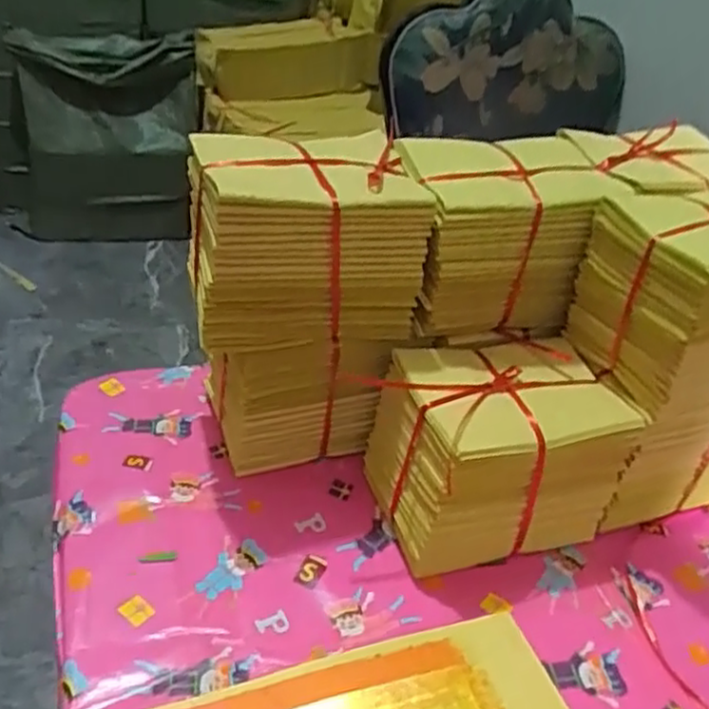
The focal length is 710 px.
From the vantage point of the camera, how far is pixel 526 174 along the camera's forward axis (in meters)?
0.546

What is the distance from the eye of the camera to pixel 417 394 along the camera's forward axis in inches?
20.03

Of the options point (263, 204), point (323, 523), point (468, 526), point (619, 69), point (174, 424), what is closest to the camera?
point (263, 204)

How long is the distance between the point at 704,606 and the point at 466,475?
236 millimetres

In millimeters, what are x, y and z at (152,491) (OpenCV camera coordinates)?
(-164, 112, 579)

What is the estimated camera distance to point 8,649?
1.221 metres

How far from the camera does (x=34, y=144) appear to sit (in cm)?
235.3

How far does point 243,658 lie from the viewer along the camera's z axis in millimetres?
474

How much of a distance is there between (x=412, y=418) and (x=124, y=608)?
24.2 cm

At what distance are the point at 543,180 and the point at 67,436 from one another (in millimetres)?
454

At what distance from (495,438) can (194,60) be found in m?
1.813

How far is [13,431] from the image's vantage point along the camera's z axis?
5.205 ft

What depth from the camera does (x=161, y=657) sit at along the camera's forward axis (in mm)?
467

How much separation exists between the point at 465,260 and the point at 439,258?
0.067 ft

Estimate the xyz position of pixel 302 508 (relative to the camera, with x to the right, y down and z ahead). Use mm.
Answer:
(-42, 126, 581)

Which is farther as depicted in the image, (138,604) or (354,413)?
(354,413)

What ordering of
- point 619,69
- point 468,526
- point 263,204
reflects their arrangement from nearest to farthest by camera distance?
point 263,204, point 468,526, point 619,69

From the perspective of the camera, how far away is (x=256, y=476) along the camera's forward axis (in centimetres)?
60.6

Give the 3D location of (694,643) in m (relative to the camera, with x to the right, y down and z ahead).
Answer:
(0.250, 0.213, 0.524)

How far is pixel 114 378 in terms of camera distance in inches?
26.24

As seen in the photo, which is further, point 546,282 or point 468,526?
point 546,282

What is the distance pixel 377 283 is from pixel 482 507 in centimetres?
18.0

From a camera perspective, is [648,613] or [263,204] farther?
[648,613]
